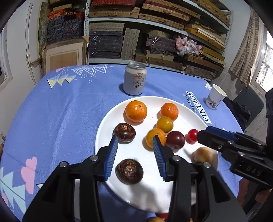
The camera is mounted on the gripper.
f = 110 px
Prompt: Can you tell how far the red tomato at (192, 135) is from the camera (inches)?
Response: Approx. 8.1 in

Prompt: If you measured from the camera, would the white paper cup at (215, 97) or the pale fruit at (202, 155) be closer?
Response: The pale fruit

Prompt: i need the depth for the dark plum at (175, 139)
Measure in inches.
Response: Approx. 7.0 in

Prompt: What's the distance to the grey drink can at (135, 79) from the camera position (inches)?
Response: Approx. 11.0 in

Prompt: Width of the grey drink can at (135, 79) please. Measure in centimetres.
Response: Approx. 6.1 cm

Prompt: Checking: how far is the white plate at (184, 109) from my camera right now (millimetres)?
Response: Approx. 262 mm

